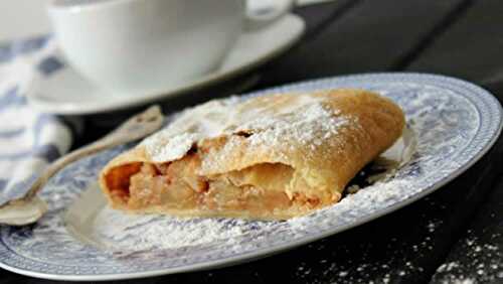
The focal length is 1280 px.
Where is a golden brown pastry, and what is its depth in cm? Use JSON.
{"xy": [254, 156], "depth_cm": 47.0}
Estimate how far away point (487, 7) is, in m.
0.67
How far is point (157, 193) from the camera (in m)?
0.51
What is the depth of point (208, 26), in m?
0.65
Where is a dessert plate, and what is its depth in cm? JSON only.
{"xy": [99, 99], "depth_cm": 68.6}
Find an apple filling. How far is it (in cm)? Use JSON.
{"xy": [206, 189], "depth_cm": 49.6}
